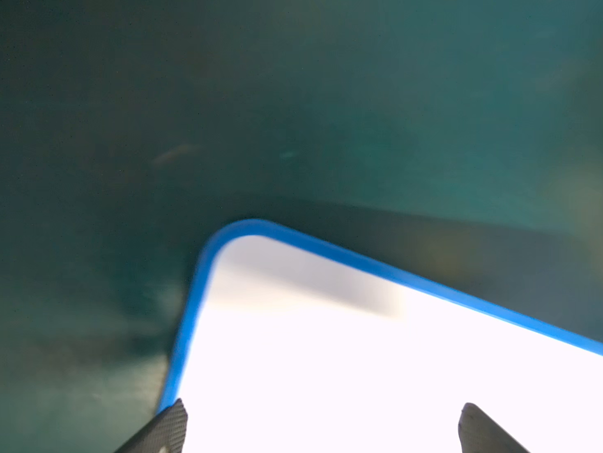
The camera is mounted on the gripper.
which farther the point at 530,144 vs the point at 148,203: point at 530,144
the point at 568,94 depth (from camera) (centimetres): 16.1
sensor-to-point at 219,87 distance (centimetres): 10.1
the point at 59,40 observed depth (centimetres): 8.7
